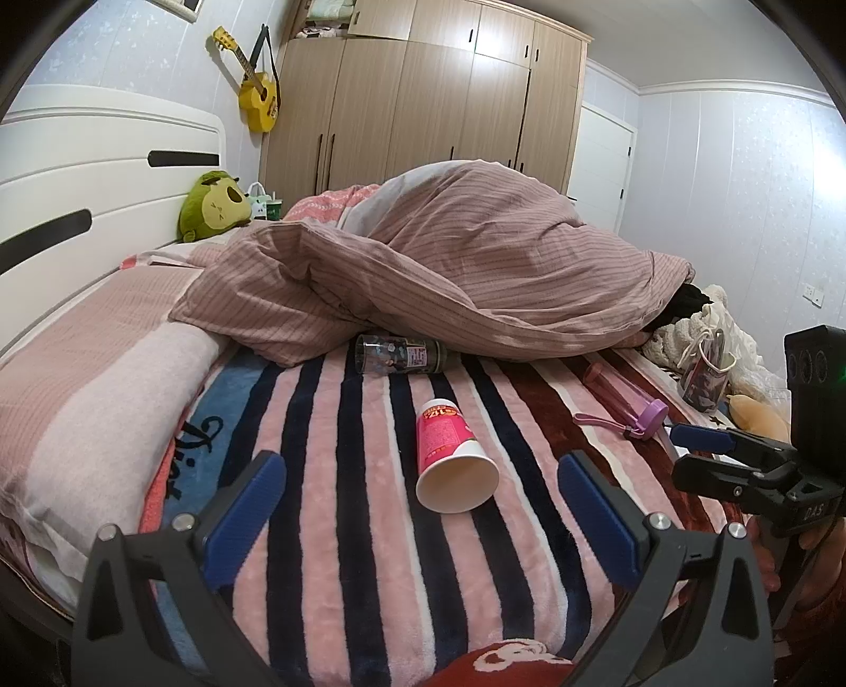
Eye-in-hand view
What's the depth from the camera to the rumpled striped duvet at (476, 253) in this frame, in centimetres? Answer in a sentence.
Looking through the camera, the rumpled striped duvet at (476, 253) is about 57.4 centimetres away.

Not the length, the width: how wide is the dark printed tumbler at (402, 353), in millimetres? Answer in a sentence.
In reality, the dark printed tumbler at (402, 353) is 58 millimetres wide.

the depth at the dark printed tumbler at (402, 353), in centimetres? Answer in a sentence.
From where the picture was taken, the dark printed tumbler at (402, 353) is about 51.5 centimetres away.

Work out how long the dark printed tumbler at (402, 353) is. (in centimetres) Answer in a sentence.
Along its longest axis, the dark printed tumbler at (402, 353) measures 15.4 centimetres.

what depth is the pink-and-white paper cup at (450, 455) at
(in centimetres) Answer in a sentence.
Relative to the camera, the pink-and-white paper cup at (450, 455) sits at a depth of 28.6 centimetres.

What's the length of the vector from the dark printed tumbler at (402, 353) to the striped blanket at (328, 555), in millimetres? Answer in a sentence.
Taking depth into account, the dark printed tumbler at (402, 353) and the striped blanket at (328, 555) are 333 millimetres apart.

